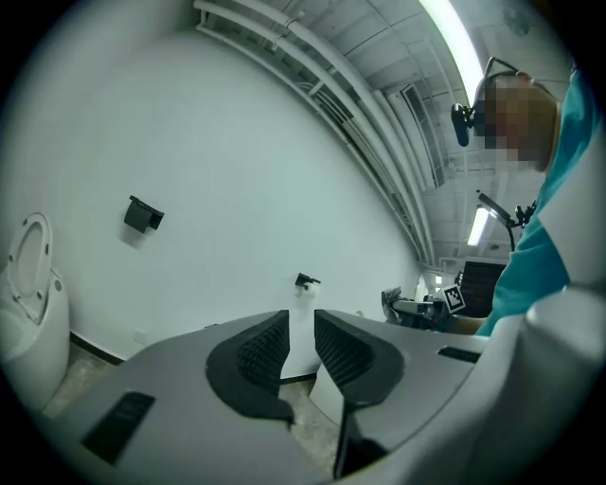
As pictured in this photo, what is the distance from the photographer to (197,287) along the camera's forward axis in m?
0.69

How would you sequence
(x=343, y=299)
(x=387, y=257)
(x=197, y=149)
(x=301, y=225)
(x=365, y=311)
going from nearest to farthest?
(x=197, y=149) < (x=301, y=225) < (x=343, y=299) < (x=365, y=311) < (x=387, y=257)

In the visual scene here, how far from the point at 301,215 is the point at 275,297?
0.65m

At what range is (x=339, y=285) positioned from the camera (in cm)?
137.0

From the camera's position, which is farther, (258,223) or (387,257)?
(387,257)

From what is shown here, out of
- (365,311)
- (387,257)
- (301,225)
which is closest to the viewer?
(301,225)

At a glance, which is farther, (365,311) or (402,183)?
(365,311)

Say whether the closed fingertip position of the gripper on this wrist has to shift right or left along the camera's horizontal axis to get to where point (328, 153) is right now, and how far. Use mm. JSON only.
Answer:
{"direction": "right", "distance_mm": 239}

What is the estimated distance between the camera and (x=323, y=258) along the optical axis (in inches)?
48.38

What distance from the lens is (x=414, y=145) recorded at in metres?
1.08

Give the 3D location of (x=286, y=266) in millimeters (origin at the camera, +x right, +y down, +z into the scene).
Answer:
(-114, 181, 1024)

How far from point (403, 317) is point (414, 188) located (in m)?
1.85

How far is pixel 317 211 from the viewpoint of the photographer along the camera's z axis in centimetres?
117.5

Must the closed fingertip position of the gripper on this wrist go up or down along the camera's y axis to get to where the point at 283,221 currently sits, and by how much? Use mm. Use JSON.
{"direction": "up", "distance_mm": 200}

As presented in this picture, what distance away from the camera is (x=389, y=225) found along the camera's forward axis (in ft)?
6.63

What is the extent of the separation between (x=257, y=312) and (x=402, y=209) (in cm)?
248.5

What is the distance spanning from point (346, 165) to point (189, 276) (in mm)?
1641

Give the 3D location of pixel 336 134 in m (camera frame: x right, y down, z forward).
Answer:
(0.366, -1.145, 1.281)

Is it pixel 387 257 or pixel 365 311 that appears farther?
pixel 387 257

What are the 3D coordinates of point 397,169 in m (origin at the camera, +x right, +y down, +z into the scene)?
(1.085, -0.832, 1.349)

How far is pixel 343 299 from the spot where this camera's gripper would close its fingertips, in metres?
1.49

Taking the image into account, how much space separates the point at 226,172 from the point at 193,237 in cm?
42.4

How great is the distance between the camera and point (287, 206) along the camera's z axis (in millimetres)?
1011

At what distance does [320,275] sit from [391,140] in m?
1.44

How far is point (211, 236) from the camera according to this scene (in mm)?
733

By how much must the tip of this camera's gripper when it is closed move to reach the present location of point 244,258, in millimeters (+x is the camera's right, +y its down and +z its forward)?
(-365, 48, 741)

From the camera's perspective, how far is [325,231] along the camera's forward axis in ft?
4.04
